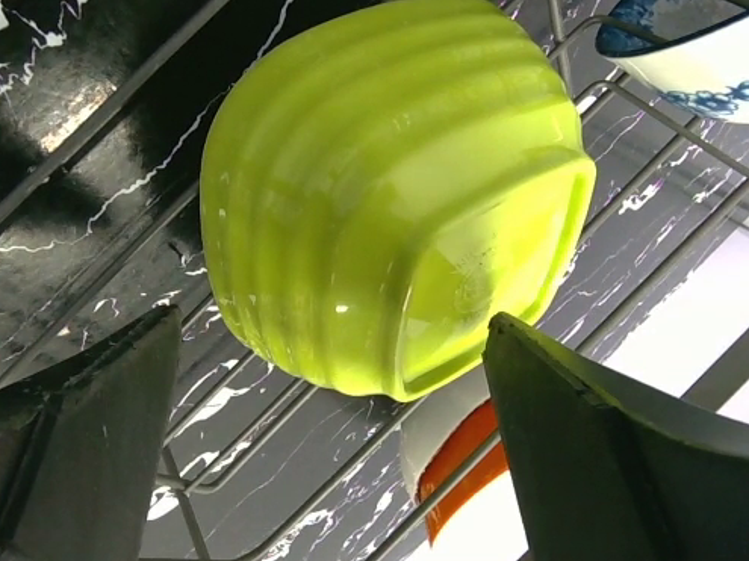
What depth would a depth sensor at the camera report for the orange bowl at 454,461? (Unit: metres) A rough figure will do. The orange bowl at 454,461 lies at roughly 0.28 m from the camera.
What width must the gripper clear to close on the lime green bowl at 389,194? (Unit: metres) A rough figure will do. To grasp the lime green bowl at 389,194, the gripper must open about 0.09 m.
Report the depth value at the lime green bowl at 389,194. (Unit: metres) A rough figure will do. The depth of the lime green bowl at 389,194 is 0.11 m.
